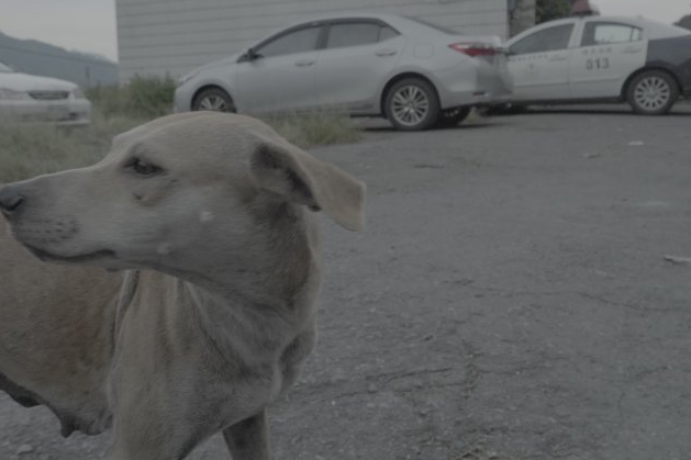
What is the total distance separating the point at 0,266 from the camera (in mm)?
1859

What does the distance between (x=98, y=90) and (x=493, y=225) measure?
1511 cm

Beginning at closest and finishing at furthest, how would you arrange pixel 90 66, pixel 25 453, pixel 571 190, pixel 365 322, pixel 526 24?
pixel 25 453 < pixel 365 322 < pixel 571 190 < pixel 526 24 < pixel 90 66

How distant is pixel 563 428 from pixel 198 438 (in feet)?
4.49

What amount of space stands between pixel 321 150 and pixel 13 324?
7255 mm

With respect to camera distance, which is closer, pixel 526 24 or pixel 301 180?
pixel 301 180

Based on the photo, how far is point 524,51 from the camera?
1412 cm

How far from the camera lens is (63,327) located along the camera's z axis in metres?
1.86

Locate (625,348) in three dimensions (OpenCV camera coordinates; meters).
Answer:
(1.21, 0.51, 3.10)

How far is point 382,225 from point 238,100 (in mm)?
6722

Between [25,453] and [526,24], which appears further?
[526,24]

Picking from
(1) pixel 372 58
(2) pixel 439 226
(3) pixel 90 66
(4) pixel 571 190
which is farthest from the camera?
(3) pixel 90 66

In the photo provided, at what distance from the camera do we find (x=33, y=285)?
187 centimetres

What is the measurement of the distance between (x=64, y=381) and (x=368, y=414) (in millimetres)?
1127

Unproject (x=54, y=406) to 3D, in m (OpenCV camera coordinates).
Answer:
(-0.77, 0.47, 1.89)

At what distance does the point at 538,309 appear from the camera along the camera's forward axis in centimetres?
350

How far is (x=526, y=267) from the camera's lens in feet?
13.6

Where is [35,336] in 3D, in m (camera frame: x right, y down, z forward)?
(-0.80, 0.28, 1.84)

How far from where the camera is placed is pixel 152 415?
1630 millimetres

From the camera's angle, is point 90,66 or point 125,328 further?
point 90,66

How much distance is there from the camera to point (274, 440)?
2495 millimetres

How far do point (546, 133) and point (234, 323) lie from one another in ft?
31.4

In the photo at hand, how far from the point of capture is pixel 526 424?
2.49m
